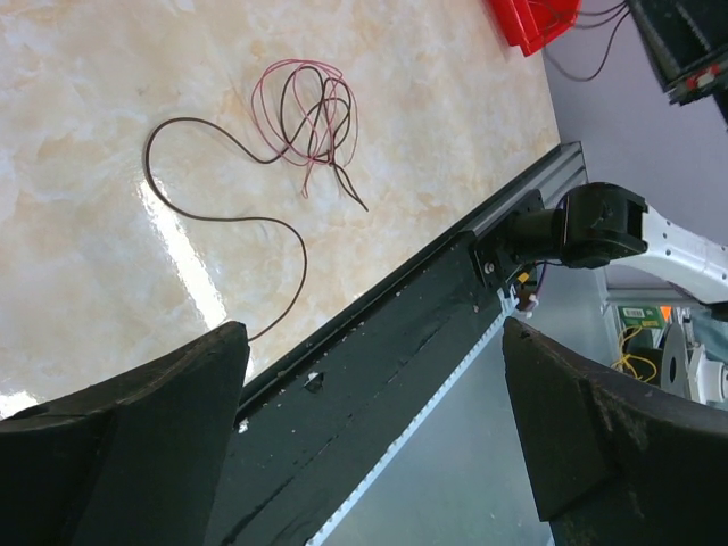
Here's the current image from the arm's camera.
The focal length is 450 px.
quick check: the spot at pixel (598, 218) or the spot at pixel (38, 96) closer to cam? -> The spot at pixel (38, 96).
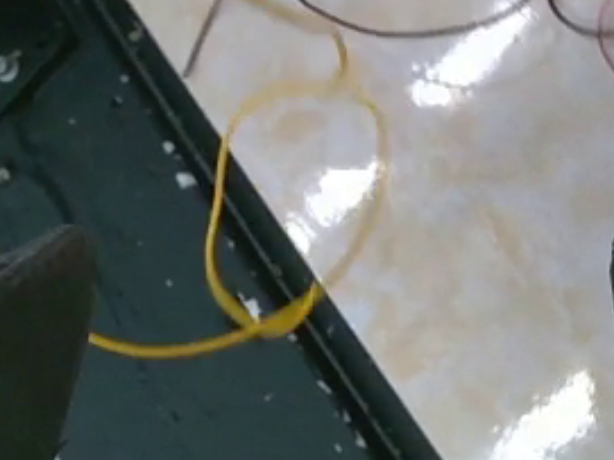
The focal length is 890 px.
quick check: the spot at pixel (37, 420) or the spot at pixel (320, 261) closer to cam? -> The spot at pixel (37, 420).
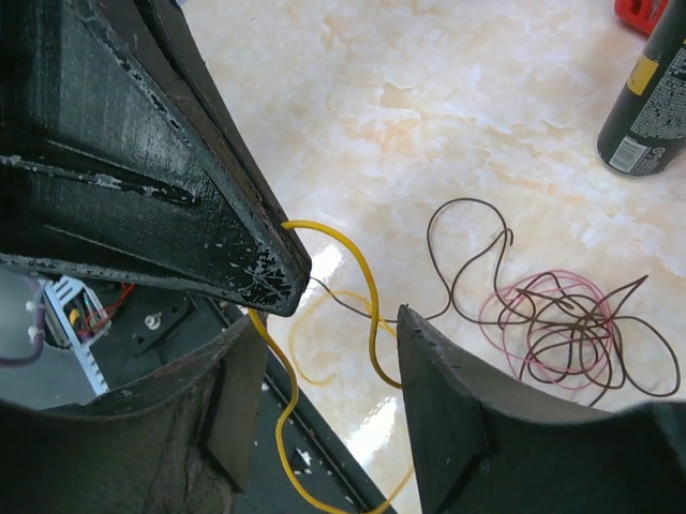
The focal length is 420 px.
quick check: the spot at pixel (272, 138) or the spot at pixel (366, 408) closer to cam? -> The spot at pixel (366, 408).
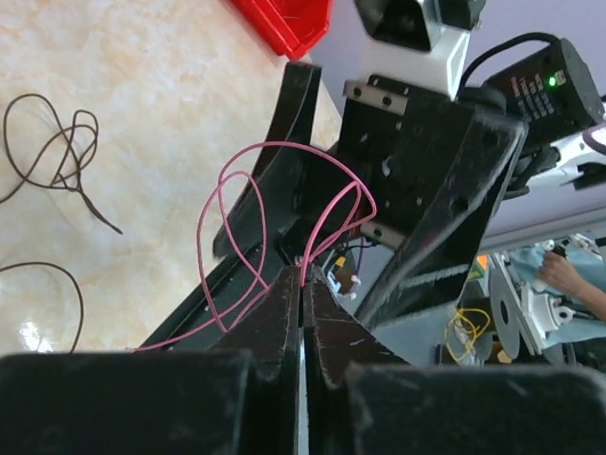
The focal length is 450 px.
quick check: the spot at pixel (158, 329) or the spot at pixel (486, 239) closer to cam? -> The spot at pixel (158, 329).
